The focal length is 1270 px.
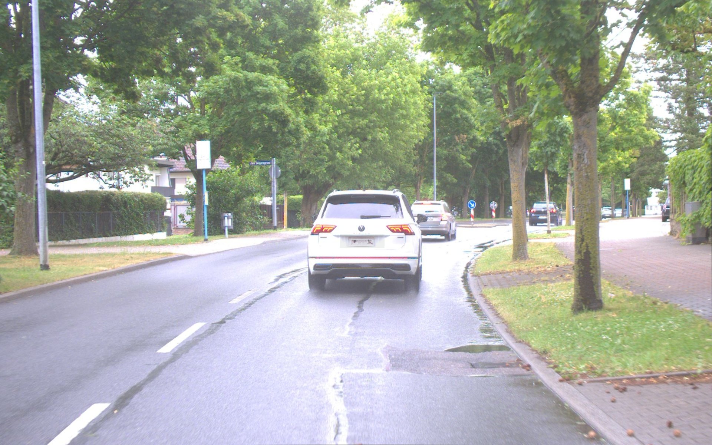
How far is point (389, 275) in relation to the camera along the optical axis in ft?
63.8

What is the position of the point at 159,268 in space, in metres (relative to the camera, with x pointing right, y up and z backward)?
(-4.15, -1.08, -27.12)

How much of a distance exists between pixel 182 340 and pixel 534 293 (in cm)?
718

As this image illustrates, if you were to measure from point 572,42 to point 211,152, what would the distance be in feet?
95.9

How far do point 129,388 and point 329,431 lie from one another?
2.40m

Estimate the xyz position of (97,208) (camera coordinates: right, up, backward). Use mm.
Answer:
(-9562, 358, -47371)

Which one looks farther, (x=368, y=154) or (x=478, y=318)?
(x=368, y=154)

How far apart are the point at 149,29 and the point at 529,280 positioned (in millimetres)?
11089

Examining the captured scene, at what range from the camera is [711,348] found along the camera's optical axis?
37.2ft

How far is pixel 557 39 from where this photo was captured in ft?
43.7

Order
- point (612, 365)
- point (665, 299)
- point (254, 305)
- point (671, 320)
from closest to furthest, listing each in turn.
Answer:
1. point (612, 365)
2. point (671, 320)
3. point (665, 299)
4. point (254, 305)

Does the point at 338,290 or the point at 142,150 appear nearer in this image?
the point at 338,290

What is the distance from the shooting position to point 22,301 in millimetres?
18172

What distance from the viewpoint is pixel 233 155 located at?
159ft

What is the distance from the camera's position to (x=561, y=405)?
9.88 m

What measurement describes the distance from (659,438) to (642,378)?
2316 mm

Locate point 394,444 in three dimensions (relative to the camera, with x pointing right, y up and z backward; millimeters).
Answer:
(262, -1433, -8108)

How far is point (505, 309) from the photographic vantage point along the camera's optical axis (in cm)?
1730

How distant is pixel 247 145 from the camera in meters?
51.3

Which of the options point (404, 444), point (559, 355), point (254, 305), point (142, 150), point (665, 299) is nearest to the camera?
point (404, 444)

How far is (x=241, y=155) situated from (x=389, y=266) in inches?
1160

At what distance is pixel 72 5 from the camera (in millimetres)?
25423

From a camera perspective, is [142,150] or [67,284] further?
[142,150]
